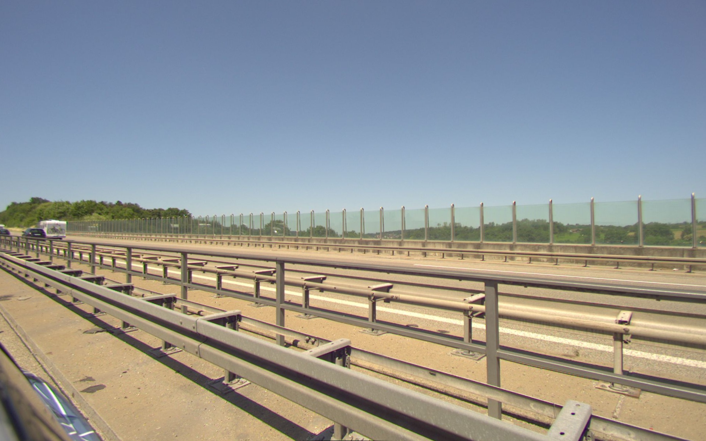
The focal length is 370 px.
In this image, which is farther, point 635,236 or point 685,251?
point 635,236

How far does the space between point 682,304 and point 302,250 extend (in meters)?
28.6

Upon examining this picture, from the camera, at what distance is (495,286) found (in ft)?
36.6

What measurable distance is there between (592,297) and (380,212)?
2000cm

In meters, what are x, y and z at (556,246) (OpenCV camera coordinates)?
(11.67, 1.49, 20.49)

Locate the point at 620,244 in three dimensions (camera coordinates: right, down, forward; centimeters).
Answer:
(1391, 125, 1871)

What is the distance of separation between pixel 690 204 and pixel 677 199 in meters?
0.48

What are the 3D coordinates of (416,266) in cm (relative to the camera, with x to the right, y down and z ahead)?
(359, 241, 1908)

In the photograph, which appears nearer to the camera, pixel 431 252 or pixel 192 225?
pixel 431 252

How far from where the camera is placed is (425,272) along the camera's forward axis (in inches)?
610

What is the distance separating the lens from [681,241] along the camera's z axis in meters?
17.2

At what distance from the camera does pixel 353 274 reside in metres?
14.5

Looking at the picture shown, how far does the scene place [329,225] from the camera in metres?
32.6

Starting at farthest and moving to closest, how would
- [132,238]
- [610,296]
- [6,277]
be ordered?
1. [132,238]
2. [6,277]
3. [610,296]

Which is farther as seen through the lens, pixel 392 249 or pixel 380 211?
pixel 380 211

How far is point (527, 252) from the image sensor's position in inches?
846

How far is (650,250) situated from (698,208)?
101 inches

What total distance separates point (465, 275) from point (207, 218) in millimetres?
40031

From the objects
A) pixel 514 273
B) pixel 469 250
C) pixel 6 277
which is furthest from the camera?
pixel 469 250

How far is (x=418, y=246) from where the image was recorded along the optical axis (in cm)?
2635

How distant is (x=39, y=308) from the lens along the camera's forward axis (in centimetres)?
650

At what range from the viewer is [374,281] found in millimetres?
11852

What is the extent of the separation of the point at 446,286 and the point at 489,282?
208 centimetres
